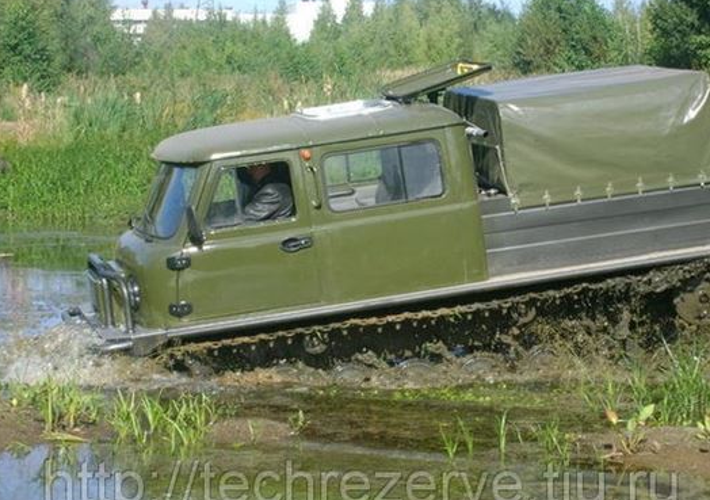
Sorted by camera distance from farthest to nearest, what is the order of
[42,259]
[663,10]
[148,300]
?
[663,10]
[42,259]
[148,300]

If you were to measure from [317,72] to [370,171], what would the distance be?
31.5 m

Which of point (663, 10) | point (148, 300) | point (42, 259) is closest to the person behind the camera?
point (148, 300)

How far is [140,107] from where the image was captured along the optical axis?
28.7 metres

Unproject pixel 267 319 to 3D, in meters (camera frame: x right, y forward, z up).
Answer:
(-0.71, 12.68, -0.56)

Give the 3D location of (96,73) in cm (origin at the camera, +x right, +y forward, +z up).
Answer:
(-776, 4682, 530)

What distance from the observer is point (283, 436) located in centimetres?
1093

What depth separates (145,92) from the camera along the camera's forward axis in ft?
101

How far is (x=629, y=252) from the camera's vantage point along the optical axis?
13350 millimetres

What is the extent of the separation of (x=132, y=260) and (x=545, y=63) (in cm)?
3196

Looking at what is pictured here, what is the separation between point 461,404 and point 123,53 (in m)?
42.1

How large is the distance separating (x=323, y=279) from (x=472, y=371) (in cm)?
162

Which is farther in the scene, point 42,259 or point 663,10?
point 663,10

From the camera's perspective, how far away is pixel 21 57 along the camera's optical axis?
1773 inches

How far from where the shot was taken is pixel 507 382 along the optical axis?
1325 centimetres

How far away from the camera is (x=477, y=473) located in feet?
32.1

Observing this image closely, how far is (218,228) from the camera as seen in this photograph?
41.8 feet

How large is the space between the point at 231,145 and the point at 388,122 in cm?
136

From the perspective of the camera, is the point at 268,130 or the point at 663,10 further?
the point at 663,10

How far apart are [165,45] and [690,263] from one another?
147 feet

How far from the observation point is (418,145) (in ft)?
43.1

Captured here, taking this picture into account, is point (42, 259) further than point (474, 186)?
Yes

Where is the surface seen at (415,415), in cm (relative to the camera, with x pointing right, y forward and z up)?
(46, 1190, -127)
